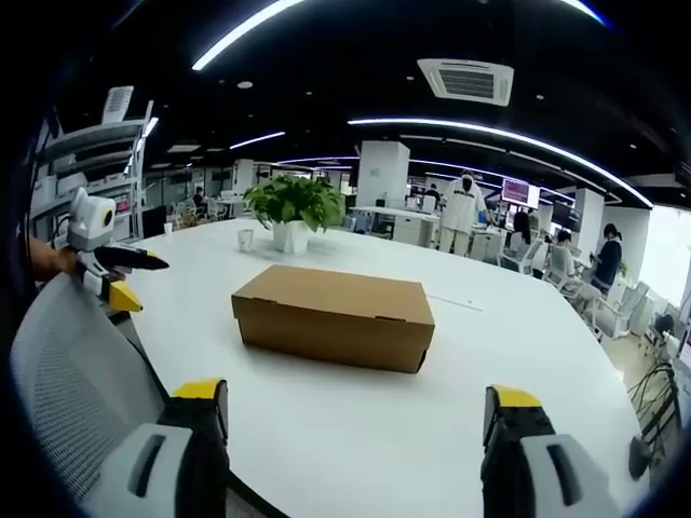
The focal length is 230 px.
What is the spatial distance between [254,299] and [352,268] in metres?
0.463

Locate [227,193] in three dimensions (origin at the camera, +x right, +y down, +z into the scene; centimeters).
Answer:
(-357.0, -239.1, 527.2)

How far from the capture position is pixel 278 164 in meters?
5.563

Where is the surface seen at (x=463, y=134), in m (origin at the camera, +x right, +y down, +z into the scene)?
(2.375, -3.206, 3.853)

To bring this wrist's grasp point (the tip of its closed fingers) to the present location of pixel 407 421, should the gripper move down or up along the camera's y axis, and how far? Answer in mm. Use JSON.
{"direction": "down", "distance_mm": 117}

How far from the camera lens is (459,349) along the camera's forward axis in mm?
374

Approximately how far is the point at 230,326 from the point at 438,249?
289.0cm

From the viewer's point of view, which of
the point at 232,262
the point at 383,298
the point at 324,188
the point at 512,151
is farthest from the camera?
the point at 512,151

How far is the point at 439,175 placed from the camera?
18.341 ft

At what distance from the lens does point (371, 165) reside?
5.240m

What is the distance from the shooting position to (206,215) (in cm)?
498.8

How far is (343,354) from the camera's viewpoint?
318 mm

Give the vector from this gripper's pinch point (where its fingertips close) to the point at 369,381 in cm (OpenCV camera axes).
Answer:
(0.8, 8.8, 17.0)

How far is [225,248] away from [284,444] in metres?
0.891

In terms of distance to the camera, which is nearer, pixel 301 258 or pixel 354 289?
pixel 354 289

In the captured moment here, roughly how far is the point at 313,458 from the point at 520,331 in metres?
0.504

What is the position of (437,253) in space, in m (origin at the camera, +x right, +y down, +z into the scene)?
(0.404, -0.131, 1.068)

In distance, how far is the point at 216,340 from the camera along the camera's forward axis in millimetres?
334

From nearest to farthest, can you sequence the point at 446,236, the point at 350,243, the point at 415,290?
the point at 415,290 < the point at 350,243 < the point at 446,236

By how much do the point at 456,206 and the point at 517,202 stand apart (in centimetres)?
111.7

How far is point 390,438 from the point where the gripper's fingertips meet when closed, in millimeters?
152

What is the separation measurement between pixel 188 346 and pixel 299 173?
6.218 meters

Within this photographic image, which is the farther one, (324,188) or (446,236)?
(446,236)

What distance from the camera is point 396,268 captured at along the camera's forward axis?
0.780 metres

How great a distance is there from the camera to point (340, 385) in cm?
28.7

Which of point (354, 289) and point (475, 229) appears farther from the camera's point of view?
point (475, 229)

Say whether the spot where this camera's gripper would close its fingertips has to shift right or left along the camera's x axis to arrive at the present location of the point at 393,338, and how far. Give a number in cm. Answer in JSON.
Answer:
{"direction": "right", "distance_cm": 3.9}
